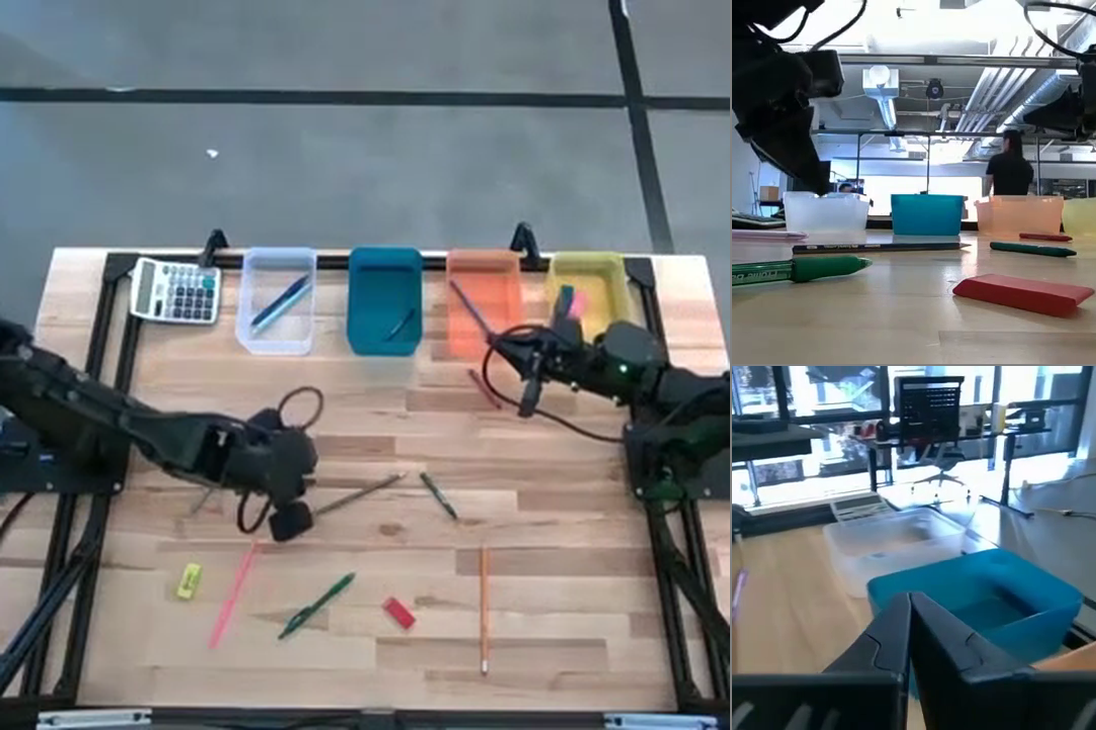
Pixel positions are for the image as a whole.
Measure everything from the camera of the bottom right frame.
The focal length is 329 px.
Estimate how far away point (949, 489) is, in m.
3.681
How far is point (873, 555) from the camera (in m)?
0.416
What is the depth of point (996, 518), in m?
3.011
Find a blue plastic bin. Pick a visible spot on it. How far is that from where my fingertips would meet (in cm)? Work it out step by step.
Where the fingertips would meet: pixel (912, 605), depth ~ 10.9 cm
Blue plastic bin: pixel (995, 593), depth ~ 41.1 cm
Ahead = object depth - fingertip depth = 41.1 - 10.9 = 30.2 cm
Right of the fingertips ~ 13.3 cm
Down from the fingertips ~ 3.8 cm
Distance = sqrt(ahead**2 + right**2 + down**2) = sqrt(30.2**2 + 13.3**2 + 3.8**2) = 33.2 cm
